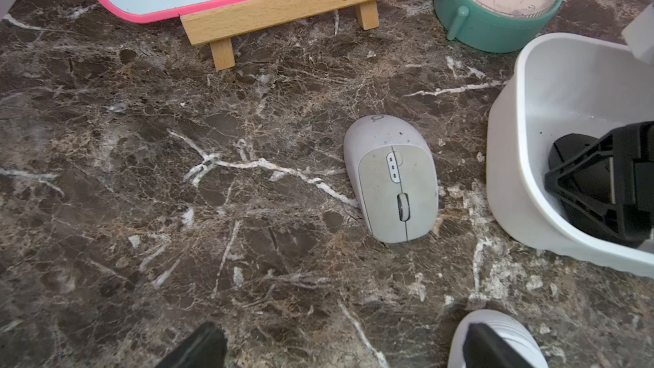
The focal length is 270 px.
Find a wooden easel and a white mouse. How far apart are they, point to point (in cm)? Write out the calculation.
Wooden easel: at (212, 26), depth ≈ 21.5 cm
White mouse: at (389, 162), depth ≈ 20.0 cm
Gap in the image plane ≈ 16.9 cm
Depth gap = 21.5 − 20.0 = 1.5 cm
Total distance = √(gap in the image plane² + depth gap²) = √(16.9² + 1.5²) = 17.0 cm
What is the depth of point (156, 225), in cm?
21.0
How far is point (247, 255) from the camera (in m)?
0.207
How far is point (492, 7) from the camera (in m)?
0.268
